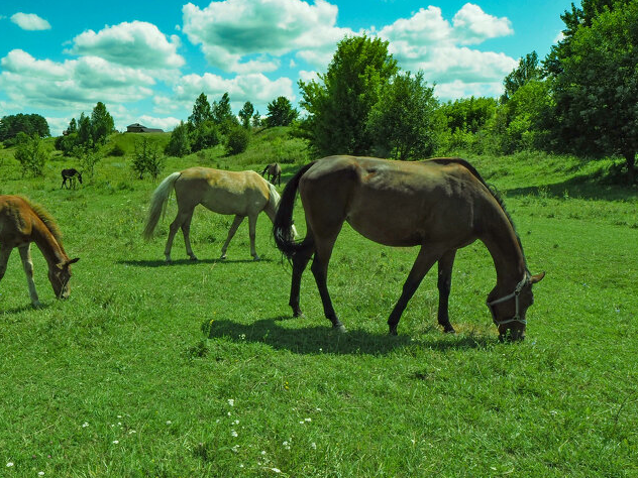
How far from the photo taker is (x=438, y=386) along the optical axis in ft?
18.8

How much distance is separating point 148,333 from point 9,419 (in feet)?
8.53

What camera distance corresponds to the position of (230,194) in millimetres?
12074

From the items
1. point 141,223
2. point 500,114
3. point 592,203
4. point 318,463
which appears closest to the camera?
point 318,463

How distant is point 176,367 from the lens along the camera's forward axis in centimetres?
565

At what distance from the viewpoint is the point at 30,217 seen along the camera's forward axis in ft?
24.5

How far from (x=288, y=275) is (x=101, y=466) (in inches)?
294

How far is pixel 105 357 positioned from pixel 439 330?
17.0 feet

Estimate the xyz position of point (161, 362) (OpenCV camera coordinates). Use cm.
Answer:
(-210, 164, 577)

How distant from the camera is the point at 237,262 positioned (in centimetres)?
1209

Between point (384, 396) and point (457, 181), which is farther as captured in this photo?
point (457, 181)

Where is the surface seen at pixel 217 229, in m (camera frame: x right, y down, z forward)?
(-3.72, -0.34, 16.30)

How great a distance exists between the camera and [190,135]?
70102 mm

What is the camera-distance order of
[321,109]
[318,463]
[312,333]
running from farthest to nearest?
[321,109], [312,333], [318,463]

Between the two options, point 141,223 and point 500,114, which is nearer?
point 141,223

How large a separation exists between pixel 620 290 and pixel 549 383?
615 cm

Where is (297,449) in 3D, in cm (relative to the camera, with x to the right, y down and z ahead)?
(-21, 185, 398)

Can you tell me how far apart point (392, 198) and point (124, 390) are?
4.74 metres

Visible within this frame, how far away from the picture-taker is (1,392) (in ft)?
15.1

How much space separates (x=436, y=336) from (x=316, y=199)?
282cm

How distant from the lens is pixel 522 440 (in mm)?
4761

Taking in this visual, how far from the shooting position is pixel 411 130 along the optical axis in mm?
36646

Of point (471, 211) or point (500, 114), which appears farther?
point (500, 114)
